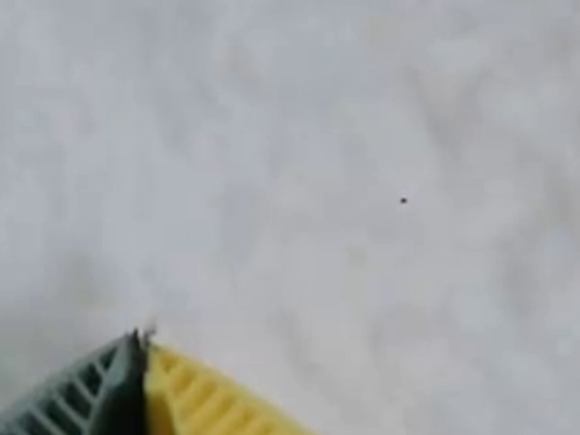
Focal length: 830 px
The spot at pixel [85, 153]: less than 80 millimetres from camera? no
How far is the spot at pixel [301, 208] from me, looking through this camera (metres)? Roughly 0.143 metres.
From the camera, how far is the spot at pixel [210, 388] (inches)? 4.6 inches from the camera.
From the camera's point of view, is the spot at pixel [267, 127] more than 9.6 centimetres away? yes
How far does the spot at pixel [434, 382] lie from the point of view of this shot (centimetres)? 13.9 centimetres.
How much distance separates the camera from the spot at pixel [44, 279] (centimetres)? 13.8 centimetres from the camera.
